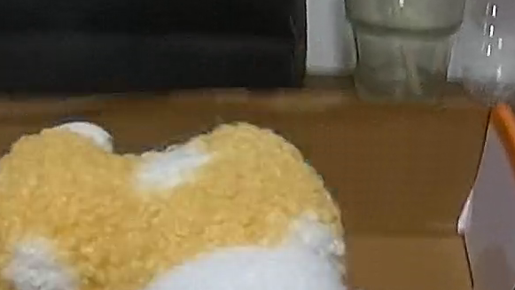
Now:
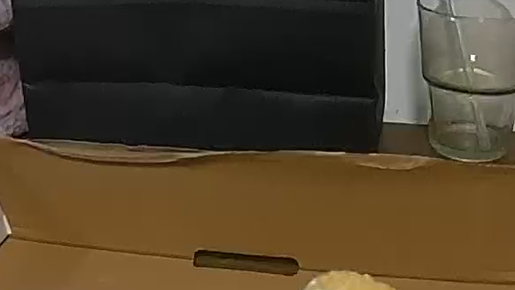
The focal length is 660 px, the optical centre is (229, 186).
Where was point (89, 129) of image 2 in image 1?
out of view
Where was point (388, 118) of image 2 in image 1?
[311, 67]
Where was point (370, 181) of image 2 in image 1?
[281, 130]
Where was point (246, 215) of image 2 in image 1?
hidden
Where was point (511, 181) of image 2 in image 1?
[443, 128]
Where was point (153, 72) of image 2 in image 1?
[51, 21]
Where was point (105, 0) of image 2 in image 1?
out of view
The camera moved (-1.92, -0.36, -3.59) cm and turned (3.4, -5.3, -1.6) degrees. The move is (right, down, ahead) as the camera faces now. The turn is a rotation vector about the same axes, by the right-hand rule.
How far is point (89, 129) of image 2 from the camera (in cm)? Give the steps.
Same point in image 1: out of view, so can't triangulate
Depth ≈ 46.5 cm
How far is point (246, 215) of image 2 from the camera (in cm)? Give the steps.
Same point in image 1: hidden, so can't triangulate
Depth ≈ 34.5 cm
